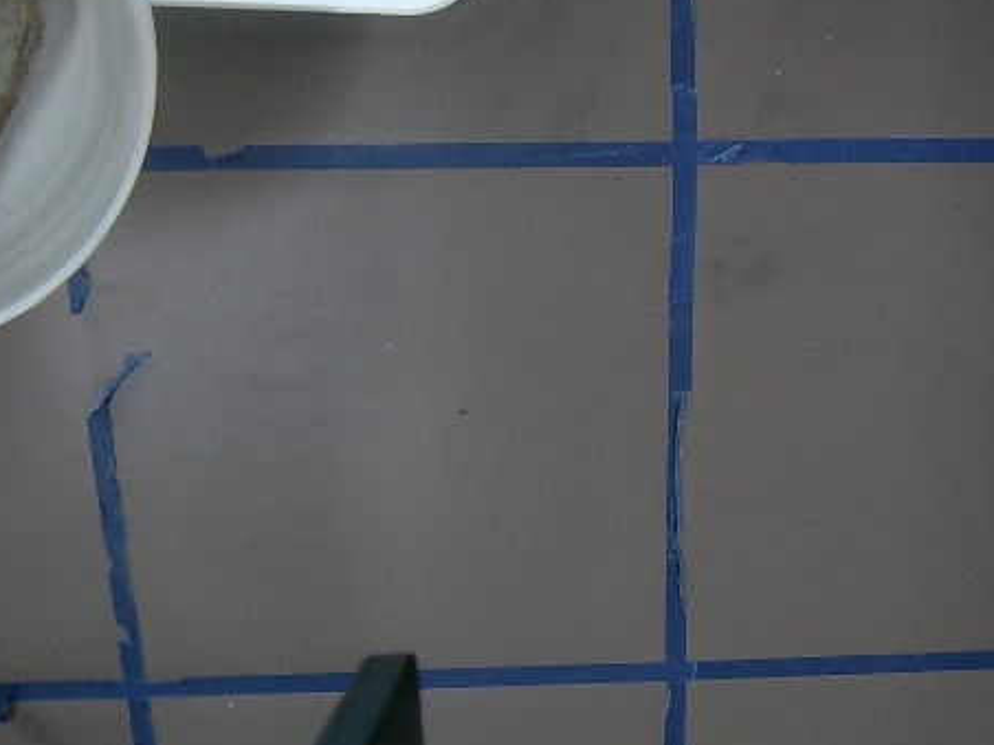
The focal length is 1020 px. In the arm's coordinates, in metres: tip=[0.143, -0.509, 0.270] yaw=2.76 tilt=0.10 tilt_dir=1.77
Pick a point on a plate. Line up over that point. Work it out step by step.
Plate: pixel (51, 192)
Spot straight below the gripper: (643, 316)
Offset right in the picture: about -0.208 m
Offset up in the picture: about 0.062 m
Picture right, in the arm's axes = (cos(yaw), sin(yaw)) = (cos(2.76), sin(2.76)) = (-0.928, 0.372)
Picture up, in the arm's axes = (-sin(yaw), cos(yaw)) = (-0.372, -0.928)
Move = offset right * picture right + offset up * picture up = -0.208 * (-0.928, 0.372) + 0.062 * (-0.372, -0.928) = (0.170, -0.135) m
New position = tip + move = (0.143, -0.509) + (0.170, -0.135) = (0.313, -0.644) m
Distance to move = sqrt(0.170^2 + (-0.135)^2) = 0.217 m
Lined up to begin with (within 0.02 m)? 0.217 >= 0.02, so no
